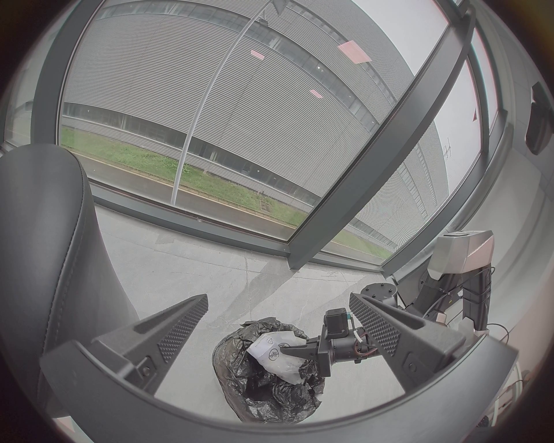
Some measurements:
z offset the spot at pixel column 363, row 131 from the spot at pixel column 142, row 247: 10 centimetres.
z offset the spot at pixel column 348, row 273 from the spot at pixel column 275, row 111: 64 centimetres.
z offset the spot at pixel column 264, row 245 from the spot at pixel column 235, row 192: 15 centimetres.
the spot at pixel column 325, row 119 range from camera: 48 centimetres.
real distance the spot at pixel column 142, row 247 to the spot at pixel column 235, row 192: 41 centimetres.
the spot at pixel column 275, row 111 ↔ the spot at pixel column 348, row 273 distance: 115 centimetres.
